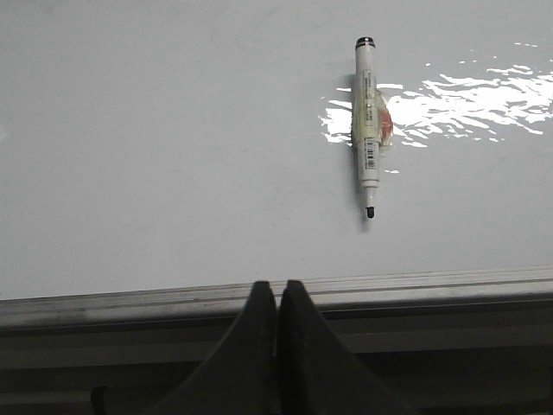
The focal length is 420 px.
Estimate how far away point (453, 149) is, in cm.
32.3
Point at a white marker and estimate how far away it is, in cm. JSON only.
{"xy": [365, 123], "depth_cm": 31.0}
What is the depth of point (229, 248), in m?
0.313
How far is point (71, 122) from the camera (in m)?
0.359
